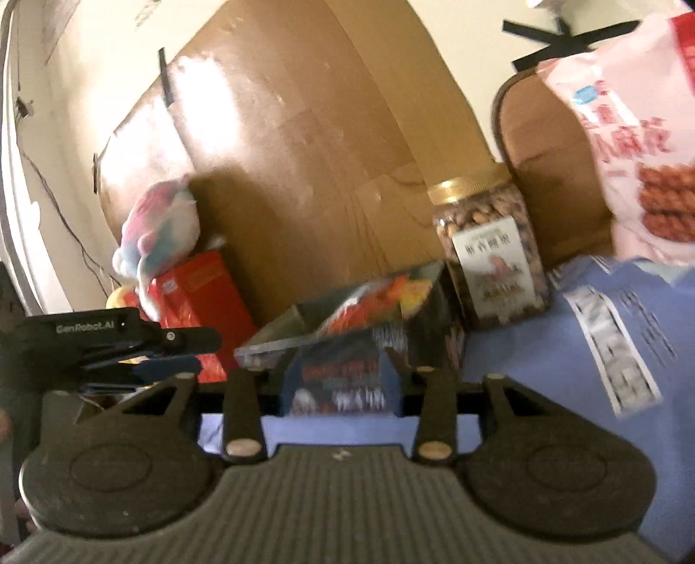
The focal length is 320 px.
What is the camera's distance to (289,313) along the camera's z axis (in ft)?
1.322

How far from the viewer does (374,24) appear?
302mm

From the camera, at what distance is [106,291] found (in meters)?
0.700

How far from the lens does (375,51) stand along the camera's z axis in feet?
1.038

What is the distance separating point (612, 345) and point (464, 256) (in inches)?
6.30

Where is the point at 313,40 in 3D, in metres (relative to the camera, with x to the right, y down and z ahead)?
(-0.033, -0.302, 0.329)

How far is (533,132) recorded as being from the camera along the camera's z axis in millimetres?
284

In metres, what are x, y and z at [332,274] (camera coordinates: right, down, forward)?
(-0.011, -0.006, 0.470)

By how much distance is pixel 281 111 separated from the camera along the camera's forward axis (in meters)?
0.387

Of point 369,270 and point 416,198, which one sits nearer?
point 416,198

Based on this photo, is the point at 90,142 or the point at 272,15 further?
the point at 90,142

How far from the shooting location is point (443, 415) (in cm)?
6.9

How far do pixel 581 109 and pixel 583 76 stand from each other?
0.123 ft

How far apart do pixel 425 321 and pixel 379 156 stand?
24.0cm

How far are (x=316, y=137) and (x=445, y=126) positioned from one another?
6.42 inches

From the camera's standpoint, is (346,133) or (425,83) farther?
(346,133)

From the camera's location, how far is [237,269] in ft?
1.735
